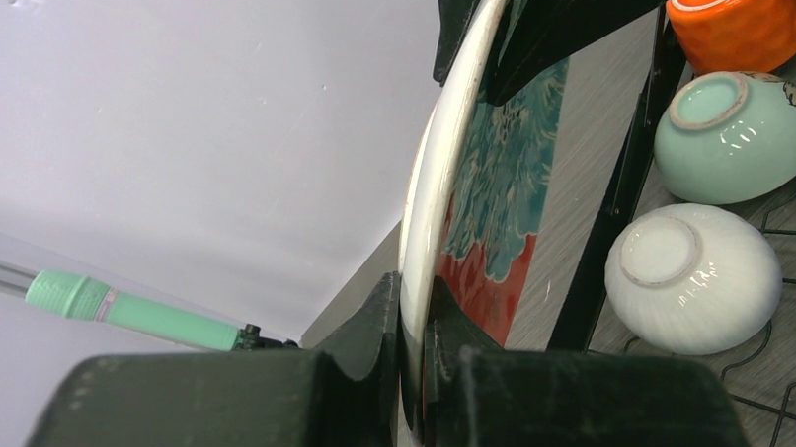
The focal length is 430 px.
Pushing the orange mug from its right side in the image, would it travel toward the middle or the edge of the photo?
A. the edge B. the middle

B

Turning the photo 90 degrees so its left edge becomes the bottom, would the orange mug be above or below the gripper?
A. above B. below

A

